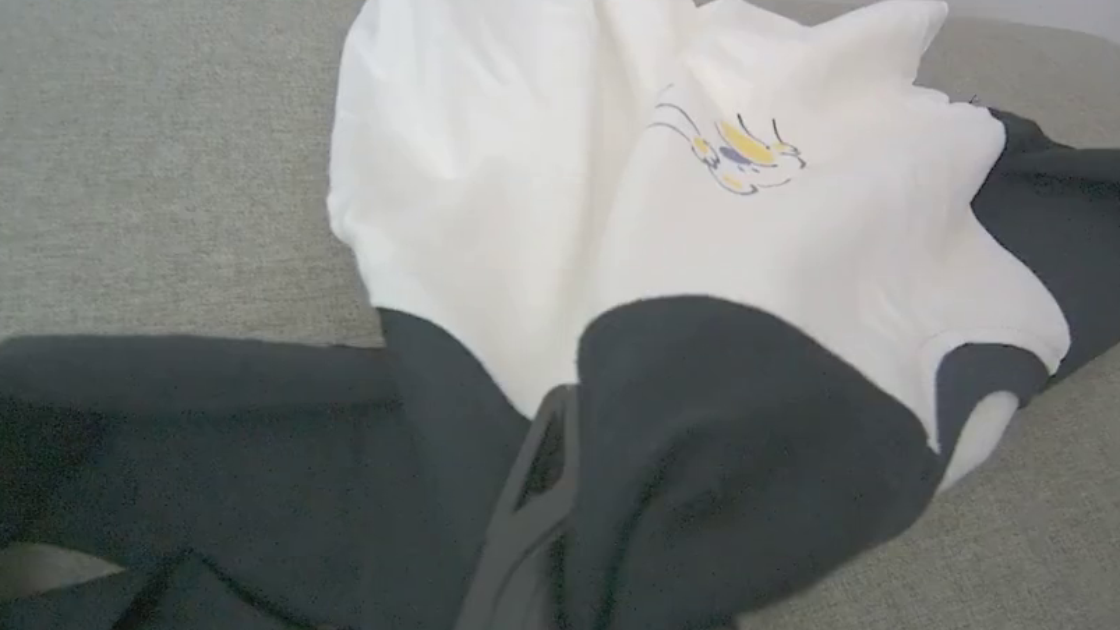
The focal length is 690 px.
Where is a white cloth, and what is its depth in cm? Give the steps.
Position in the image: (529, 59)
Edges: (332, 140), (974, 190)
Size in the image = √((974 - 332)² + (190 - 140)²) = 644 px
True size ≈ 24.3 cm
Depth = focal length × true size / size in the image = 690 × 24.3 / 644 = 26.0 cm
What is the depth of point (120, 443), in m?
0.160
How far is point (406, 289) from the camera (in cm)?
18.5
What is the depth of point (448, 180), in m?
0.214
